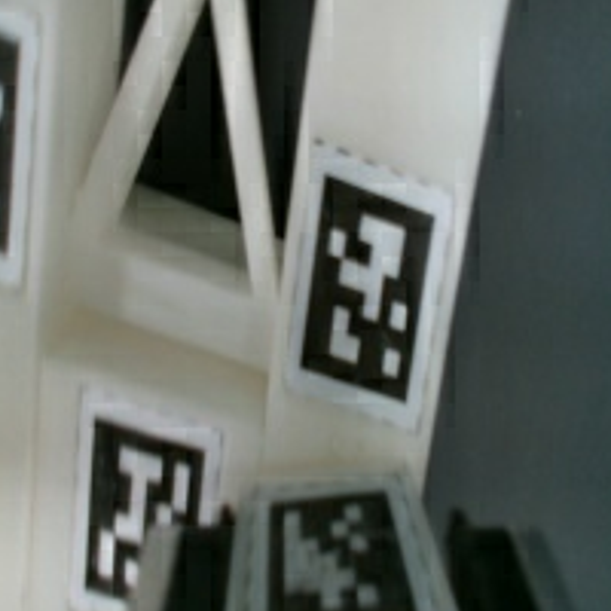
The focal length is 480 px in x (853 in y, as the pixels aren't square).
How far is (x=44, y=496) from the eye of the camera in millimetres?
91

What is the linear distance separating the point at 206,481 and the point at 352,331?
3.2 cm

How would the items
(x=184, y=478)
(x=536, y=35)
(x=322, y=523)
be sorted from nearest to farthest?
1. (x=322, y=523)
2. (x=184, y=478)
3. (x=536, y=35)

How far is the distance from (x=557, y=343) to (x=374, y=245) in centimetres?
13.6

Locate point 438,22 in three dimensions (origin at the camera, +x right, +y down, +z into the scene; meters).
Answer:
(0.022, -0.027, 0.081)

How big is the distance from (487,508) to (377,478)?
0.13 meters

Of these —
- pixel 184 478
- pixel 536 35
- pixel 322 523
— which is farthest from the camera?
pixel 536 35

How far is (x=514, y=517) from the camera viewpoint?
201 mm

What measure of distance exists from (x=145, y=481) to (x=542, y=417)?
16.3cm

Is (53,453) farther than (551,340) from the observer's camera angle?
No

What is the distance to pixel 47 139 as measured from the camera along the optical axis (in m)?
0.08

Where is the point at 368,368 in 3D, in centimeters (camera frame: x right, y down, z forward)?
(1.2, 0.7, 8.9)

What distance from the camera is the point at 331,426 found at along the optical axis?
9.1 cm

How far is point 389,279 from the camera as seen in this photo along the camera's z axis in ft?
0.28

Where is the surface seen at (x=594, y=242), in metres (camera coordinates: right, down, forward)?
(0.110, -0.013, 0.183)

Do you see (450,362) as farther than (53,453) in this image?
Yes

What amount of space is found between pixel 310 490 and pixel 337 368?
13 millimetres

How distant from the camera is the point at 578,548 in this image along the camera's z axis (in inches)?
8.04

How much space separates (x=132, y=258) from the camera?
0.307ft

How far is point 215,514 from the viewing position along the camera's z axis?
9.3 cm

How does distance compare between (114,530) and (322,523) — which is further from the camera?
(114,530)

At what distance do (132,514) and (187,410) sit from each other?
0.052 ft

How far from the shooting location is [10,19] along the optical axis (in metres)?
0.08
